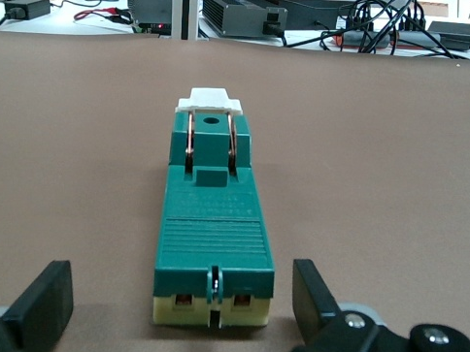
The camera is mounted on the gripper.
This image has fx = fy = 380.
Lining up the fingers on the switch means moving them 13 millimeters right and 28 millimeters up.
